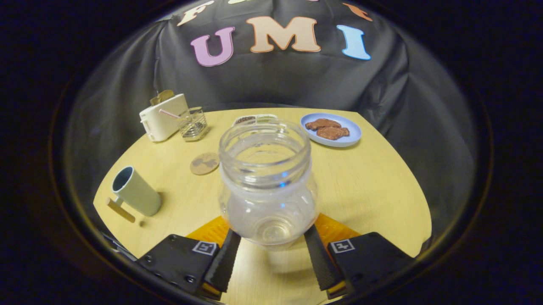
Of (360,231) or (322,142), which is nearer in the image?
(360,231)

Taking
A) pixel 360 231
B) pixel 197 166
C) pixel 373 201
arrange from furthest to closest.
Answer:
pixel 197 166 > pixel 373 201 > pixel 360 231

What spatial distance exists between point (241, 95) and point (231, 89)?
0.244 ft

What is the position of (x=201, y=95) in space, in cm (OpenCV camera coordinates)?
(-46.7, -45.2, 71.9)

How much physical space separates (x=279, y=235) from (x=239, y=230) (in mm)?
29

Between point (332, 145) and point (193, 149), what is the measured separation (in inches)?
15.16

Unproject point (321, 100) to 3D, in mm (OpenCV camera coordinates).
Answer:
(243, -340, 632)

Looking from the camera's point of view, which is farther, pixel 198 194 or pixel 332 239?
pixel 198 194

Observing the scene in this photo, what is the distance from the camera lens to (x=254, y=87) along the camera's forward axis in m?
0.648

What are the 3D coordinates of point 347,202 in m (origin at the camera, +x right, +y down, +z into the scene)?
(0.126, 0.089, 0.207)

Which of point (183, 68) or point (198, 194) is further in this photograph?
point (183, 68)

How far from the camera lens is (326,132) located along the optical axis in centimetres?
35.9

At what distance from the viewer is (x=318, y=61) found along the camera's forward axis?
0.489 meters

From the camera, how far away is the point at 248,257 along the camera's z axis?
0.473 feet

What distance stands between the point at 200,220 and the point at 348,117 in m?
0.604

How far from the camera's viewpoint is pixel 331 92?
59.1 centimetres

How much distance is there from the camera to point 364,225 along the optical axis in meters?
0.165

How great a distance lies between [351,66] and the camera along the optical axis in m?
0.462

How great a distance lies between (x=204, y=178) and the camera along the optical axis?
270 mm

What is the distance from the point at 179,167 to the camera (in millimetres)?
306

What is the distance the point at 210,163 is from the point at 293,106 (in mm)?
562

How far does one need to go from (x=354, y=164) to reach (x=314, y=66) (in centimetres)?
57.1

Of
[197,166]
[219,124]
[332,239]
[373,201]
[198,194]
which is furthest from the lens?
[219,124]
